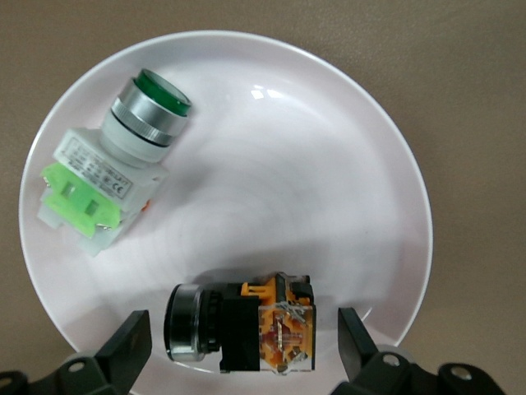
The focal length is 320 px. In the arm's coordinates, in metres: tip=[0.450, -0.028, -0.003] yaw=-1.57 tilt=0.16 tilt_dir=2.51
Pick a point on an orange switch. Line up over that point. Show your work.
Orange switch: pixel (239, 330)
Going straight down, the gripper lands at: (243, 314)
Error right in the image ≈ 0.002 m
Error up in the image ≈ 0.008 m (measured in the arm's xy plane; from this camera angle, the point appears below the landing spot)
Image right, in the arm's axes = (cos(yaw), sin(yaw)) = (cos(-1.57), sin(-1.57)) = (0.001, -1.000)
Image up, in the arm's axes = (-sin(yaw), cos(yaw)) = (1.000, 0.001)
Move = error right * image right + error up * image up = 0.002 * (0.001, -1.000) + 0.008 * (1.000, 0.001) = (0.008, -0.002) m
Goal = tip + move = (0.450, -0.028) + (0.008, -0.002) = (0.458, -0.030) m
Distance to move = sqrt(0.008^2 + (-0.002)^2) = 0.008 m
Already lined up (within 0.02 m)? 0.008 < 0.02, so yes
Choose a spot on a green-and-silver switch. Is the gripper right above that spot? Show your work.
Green-and-silver switch: pixel (115, 177)
Going straight down, the gripper lands at: (243, 314)
Error right in the image ≈ -0.044 m
Error up in the image ≈ 0.076 m
Image right, in the arm's axes = (cos(yaw), sin(yaw)) = (cos(-1.57), sin(-1.57)) = (0.001, -1.000)
Image up, in the arm's axes = (-sin(yaw), cos(yaw)) = (1.000, 0.001)
Move = error right * image right + error up * image up = -0.044 * (0.001, -1.000) + 0.076 * (1.000, 0.001) = (0.076, 0.044) m
Goal = tip + move = (0.450, -0.028) + (0.076, 0.044) = (0.526, 0.016) m
Distance to move = sqrt(0.076^2 + 0.044^2) = 0.088 m
Lined up (within 0.02 m)? 0.088 >= 0.02, so no
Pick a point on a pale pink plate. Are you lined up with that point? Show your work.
Pale pink plate: pixel (288, 165)
Going straight down, the gripper lands at: (243, 314)
Error right in the image ≈ 0.023 m
Error up in the image ≈ 0.077 m
Image right, in the arm's axes = (cos(yaw), sin(yaw)) = (cos(-1.57), sin(-1.57)) = (0.001, -1.000)
Image up, in the arm's axes = (-sin(yaw), cos(yaw)) = (1.000, 0.001)
Move = error right * image right + error up * image up = 0.023 * (0.001, -1.000) + 0.077 * (1.000, 0.001) = (0.077, -0.023) m
Goal = tip + move = (0.450, -0.028) + (0.077, -0.023) = (0.527, -0.051) m
Distance to move = sqrt(0.077^2 + (-0.023)^2) = 0.080 m
Lined up (within 0.02 m)? 0.080 >= 0.02, so no
